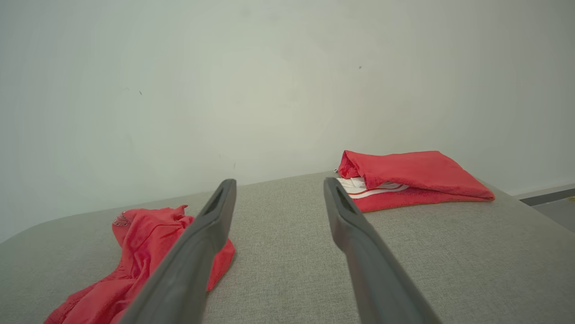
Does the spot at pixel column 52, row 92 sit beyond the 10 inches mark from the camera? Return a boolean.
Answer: true
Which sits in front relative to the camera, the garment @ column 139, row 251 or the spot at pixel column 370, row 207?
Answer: the garment @ column 139, row 251
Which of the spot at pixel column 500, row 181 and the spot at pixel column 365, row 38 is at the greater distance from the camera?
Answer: the spot at pixel column 500, row 181
